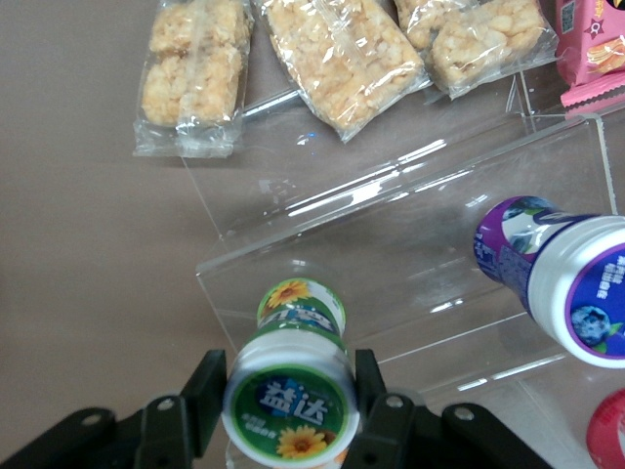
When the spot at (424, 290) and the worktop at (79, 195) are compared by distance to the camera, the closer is the spot at (424, 290).
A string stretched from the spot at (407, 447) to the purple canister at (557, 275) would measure 0.087 meters.
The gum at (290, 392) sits 0.140 meters from the camera.
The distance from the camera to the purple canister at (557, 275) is 0.132 meters.
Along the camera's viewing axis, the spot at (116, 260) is 0.312 meters out.
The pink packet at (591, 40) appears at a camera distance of 0.206 meters.
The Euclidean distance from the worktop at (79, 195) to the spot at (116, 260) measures 0.059 meters.
